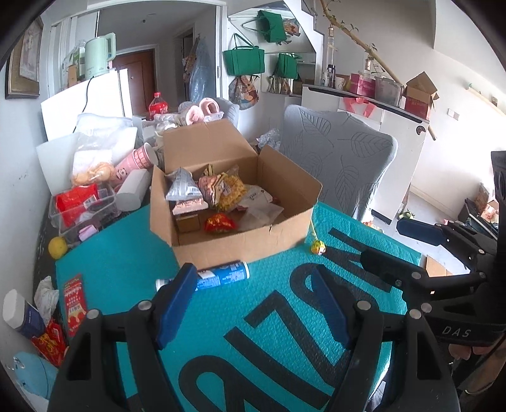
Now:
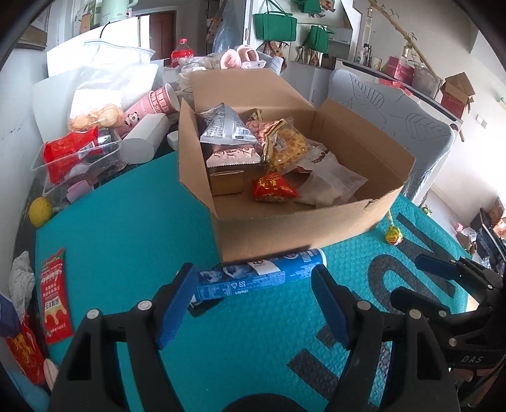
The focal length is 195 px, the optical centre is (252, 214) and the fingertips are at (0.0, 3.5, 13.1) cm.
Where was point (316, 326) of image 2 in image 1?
[244, 312]
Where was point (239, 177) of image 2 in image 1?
[196, 219]
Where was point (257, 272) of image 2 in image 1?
[202, 277]
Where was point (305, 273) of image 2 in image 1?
[233, 277]
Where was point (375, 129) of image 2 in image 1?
[294, 166]
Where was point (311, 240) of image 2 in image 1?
[240, 256]
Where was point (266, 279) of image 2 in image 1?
[206, 281]
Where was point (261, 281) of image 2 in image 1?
[204, 282]
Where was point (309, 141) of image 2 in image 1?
[246, 185]
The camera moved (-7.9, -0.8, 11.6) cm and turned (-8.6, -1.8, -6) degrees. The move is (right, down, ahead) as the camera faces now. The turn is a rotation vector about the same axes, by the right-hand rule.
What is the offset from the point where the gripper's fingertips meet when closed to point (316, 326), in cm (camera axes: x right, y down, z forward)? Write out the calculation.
Same point in image 1: (244, 312)
Lens distortion: too large to triangulate
Depth by eye ≈ 16.1 cm
Right of the camera ≈ 6.3 cm
Down from the camera ≈ 11.0 cm
Offset = (right, down, depth) − fingertips = (6.3, 11.0, 16.1) − (0.0, 3.5, 13.1) = (6.3, 7.5, 3.0) cm
Between the fingers? no
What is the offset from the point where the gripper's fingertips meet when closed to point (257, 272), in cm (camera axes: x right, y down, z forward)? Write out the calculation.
Same point in image 1: (202, 277)
Lens distortion: too large to triangulate
Depth by eye ≈ 17.0 cm
Right of the camera = (x − centre x) × depth ÷ focal length = (257 − 252) × 17.0 ÷ 195 = 0.4 cm
Down from the camera = (y − centre y) × depth ÷ focal length = (272 − 214) × 17.0 ÷ 195 = 5.1 cm
Offset = (right, down, depth) − fingertips = (0.4, 5.1, 17.0) − (0.0, 3.5, 13.1) = (0.4, 1.6, 3.9) cm
Between the fingers? no
